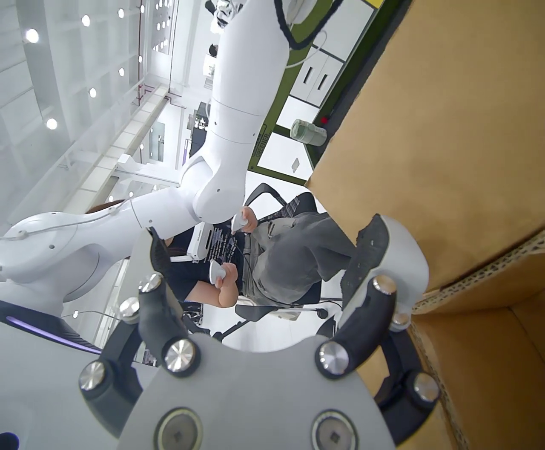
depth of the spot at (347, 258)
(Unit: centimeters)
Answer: I'd say 53.5 cm.
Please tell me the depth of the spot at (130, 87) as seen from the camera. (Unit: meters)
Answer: Depth: 5.141 m.
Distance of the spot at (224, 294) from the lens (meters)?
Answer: The camera is 0.761 m from the spot at (224, 294).
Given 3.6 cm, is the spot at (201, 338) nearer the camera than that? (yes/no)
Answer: no
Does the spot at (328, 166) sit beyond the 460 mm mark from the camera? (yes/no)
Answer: no
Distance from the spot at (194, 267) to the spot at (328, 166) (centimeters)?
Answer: My estimate is 73.3 cm.
